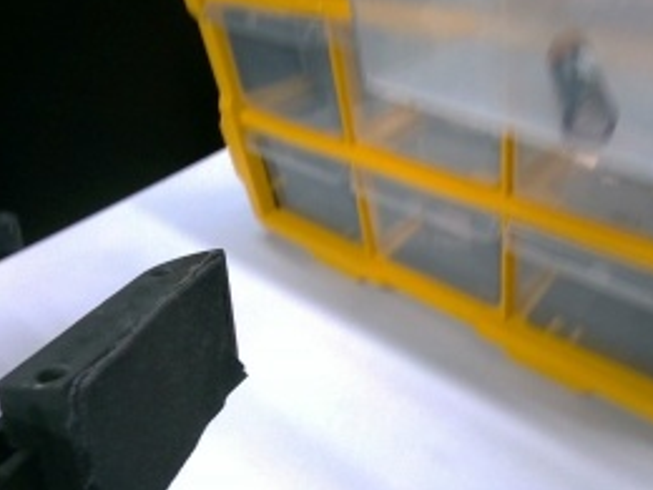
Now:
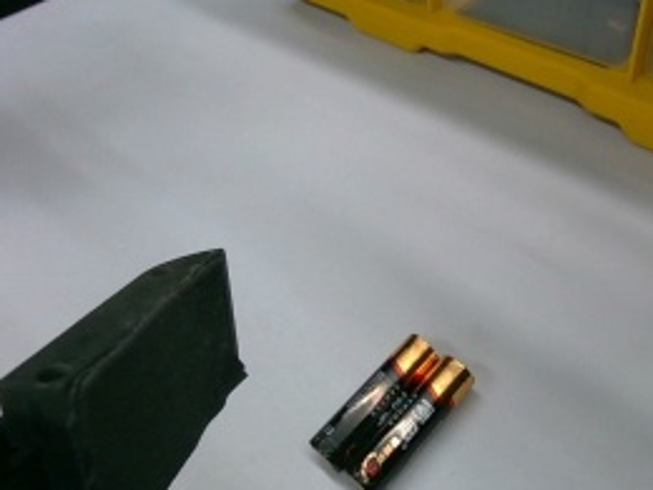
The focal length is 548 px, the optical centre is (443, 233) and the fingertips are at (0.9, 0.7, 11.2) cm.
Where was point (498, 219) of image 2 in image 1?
[413, 427]
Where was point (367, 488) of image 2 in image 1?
out of view
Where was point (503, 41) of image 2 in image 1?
[419, 282]
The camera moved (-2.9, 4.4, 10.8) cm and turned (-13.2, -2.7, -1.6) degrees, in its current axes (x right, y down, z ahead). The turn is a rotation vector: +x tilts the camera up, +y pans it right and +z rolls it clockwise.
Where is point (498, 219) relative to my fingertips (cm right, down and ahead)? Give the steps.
Same point in image 1: (413, 427)
Lens distortion: small
Corrected for the turn = (413, 427) rotated by (13.2, 2.7, 1.6) degrees = (436, 293)
Parallax in y = 293 - 219 = 74 px
Pixels from centre = 293 - 233 = 60 px
Depth = (focal length × move down - pixels from centre × move ahead) / parallax = (548 × 4.4 - 60 × 10.8) / 74 = (2411.2 - 648) / 74 = 1763.2 / 74 = 23.8 cm
Right of the camera = (x - centre x) × depth / focal length = (498 - 443) × 23.8 / 548 = 2.4 cm
Down from the camera = (y - centre y) × depth / focal length = (219 - 233) × 23.8 / 548 = -0.6 cm
Offset = (right, down, depth) - fingertips = (2.4, -0.6, 23.8) - (0.9, 0.7, 11.2) = (1.5, -1.3, 12.6) cm
Would the fingertips close on that exact spot? no
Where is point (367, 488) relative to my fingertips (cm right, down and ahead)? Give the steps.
Same point in image 1: out of view, so can't triangulate
Depth ≈ 16.1 cm
Right of the camera = (x - centre x) × depth / focal length = (367 - 443) × 16.1 / 548 = -2.2 cm
Down from the camera = (y - centre y) × depth / focal length = (488 - 233) × 16.1 / 548 = 7.5 cm
Offset = (right, down, depth) - fingertips = (-2.2, 7.5, 16.1) - (0.9, 0.7, 11.2) = (-3.1, 6.8, 4.9) cm
Would the fingertips close on that exact spot? no
